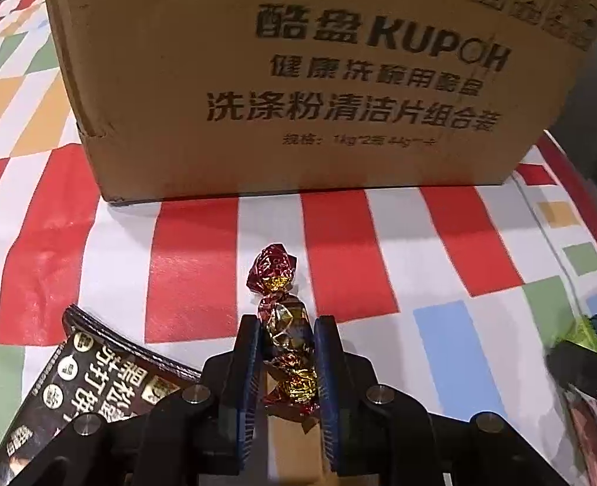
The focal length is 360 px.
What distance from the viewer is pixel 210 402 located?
7.4 cm

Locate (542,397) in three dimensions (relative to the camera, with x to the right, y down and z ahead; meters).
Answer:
(0.118, 0.075, 0.133)

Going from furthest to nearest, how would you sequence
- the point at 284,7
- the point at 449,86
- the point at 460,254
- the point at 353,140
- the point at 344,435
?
the point at 460,254 > the point at 353,140 > the point at 449,86 > the point at 284,7 > the point at 344,435

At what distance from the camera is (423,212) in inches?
7.22

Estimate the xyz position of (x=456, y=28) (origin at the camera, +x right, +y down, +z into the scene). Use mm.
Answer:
(58, -77, 105)

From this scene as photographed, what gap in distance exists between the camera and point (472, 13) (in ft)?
0.325

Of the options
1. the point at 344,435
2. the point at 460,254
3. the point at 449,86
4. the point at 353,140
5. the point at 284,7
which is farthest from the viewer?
the point at 460,254

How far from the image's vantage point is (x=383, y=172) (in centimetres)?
17.3

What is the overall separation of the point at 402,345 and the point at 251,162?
99 millimetres

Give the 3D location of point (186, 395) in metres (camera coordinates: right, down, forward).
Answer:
(-0.026, 0.035, 0.076)

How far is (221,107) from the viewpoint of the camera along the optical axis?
12.1cm

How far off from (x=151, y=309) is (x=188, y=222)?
4.4 centimetres

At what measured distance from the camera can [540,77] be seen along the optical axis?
12.7 cm

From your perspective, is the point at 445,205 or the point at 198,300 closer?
the point at 198,300

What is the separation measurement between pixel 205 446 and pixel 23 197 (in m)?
0.168

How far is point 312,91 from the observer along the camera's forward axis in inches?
4.85

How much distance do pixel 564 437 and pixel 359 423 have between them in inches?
5.49

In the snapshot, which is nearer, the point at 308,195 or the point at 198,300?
the point at 198,300

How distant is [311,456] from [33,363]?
11.4cm

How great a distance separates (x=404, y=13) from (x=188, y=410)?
0.427ft

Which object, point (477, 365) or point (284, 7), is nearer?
point (284, 7)

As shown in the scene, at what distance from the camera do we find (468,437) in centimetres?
6.5

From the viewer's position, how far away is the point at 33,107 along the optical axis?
0.191 meters
